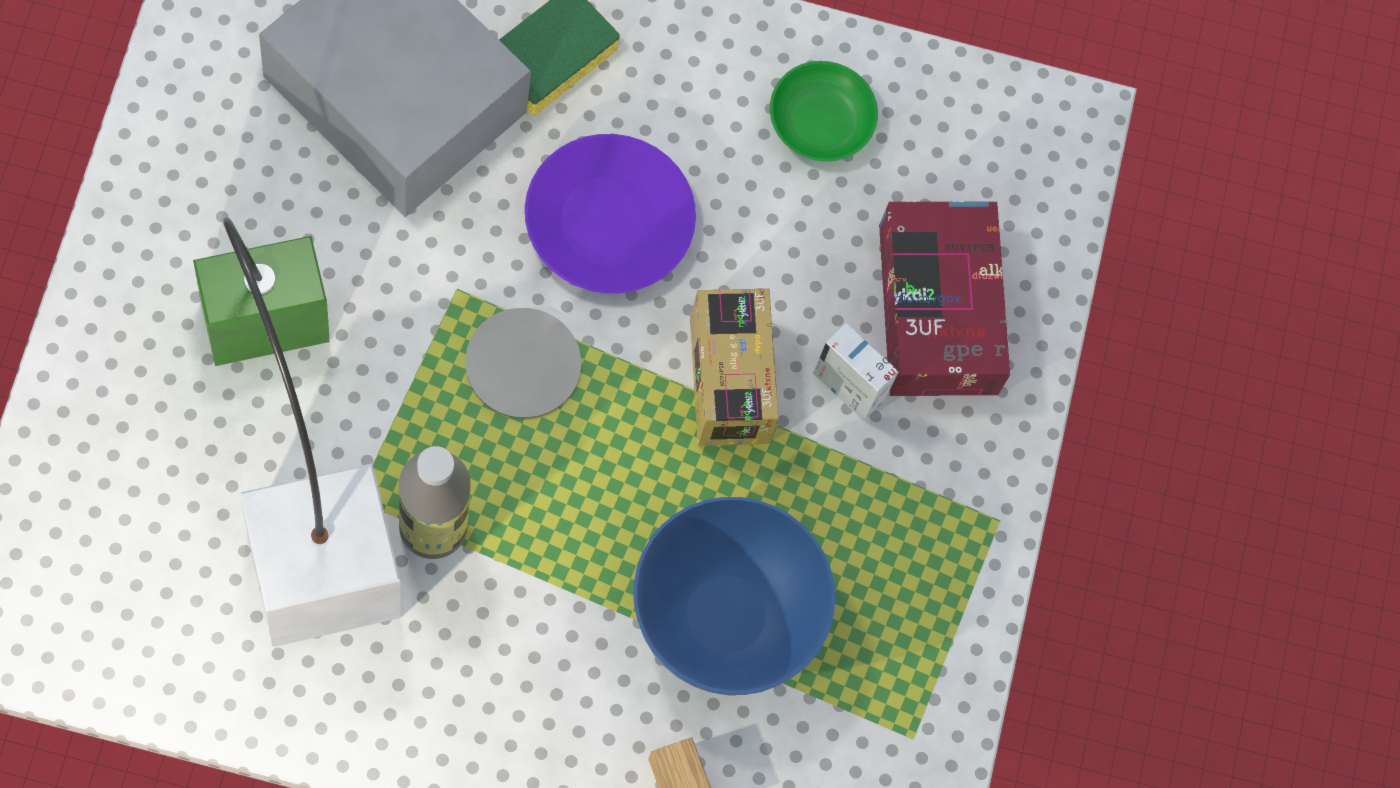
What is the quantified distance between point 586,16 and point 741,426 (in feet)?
1.402

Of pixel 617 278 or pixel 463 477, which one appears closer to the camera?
pixel 463 477

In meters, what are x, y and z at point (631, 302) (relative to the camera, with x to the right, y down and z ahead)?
(-0.062, -0.083, 2.694)

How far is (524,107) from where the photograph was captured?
272.4cm

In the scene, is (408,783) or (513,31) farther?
(513,31)

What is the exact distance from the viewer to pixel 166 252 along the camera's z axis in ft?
8.746

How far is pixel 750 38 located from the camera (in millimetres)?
2788

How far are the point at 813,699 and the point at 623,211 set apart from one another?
484 mm

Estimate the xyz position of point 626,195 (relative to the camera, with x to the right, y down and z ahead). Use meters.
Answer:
(-0.068, -0.183, 2.722)

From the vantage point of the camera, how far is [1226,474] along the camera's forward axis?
11.678 feet

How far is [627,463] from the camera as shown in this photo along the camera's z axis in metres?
2.645

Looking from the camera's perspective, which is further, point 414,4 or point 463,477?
point 414,4

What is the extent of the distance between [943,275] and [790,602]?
1.079 feet

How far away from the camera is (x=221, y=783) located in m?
3.327

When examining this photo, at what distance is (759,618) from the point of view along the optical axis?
2607 mm

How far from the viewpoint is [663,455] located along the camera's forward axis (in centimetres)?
265.0

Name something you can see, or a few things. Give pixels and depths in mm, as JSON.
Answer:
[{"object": "plate", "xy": [610, 213], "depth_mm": 2715}]

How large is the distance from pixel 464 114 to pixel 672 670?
0.533 metres
